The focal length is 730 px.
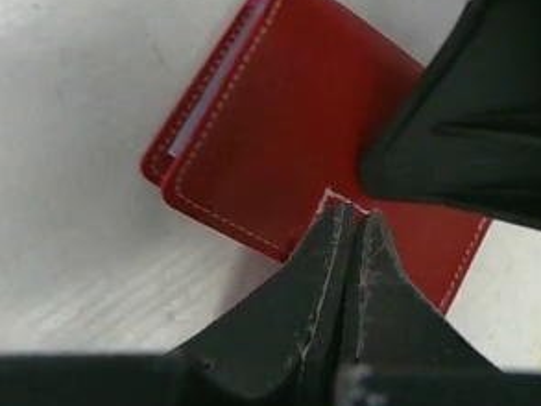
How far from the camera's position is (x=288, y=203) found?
212 mm

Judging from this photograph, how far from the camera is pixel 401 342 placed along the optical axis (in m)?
0.082

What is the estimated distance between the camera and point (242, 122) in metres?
0.203

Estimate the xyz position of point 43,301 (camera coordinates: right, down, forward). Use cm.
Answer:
(-6.0, 2.6, 20.9)

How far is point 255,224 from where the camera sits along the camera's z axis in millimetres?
210

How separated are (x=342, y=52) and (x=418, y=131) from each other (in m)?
0.036

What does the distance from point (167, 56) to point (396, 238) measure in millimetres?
88

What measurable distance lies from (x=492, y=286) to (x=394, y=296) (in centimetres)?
17.8

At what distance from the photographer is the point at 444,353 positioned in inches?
3.07

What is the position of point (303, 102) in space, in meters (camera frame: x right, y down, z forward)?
(0.010, -0.029, 0.208)

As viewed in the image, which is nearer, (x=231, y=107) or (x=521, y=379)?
(x=521, y=379)

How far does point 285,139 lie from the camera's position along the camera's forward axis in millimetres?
208

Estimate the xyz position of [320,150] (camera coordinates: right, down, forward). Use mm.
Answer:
(15, -16, 212)

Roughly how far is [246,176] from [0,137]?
6.4 centimetres

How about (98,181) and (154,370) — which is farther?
(98,181)

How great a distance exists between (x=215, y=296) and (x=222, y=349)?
14.5 centimetres

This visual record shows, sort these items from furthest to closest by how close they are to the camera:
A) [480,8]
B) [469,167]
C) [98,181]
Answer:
[98,181] → [469,167] → [480,8]

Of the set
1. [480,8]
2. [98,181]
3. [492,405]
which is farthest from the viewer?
[98,181]

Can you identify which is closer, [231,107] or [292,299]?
[292,299]

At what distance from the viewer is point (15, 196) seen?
20.2 cm

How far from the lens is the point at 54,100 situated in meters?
0.202

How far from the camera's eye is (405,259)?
0.750ft

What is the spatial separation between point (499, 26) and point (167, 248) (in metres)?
0.114
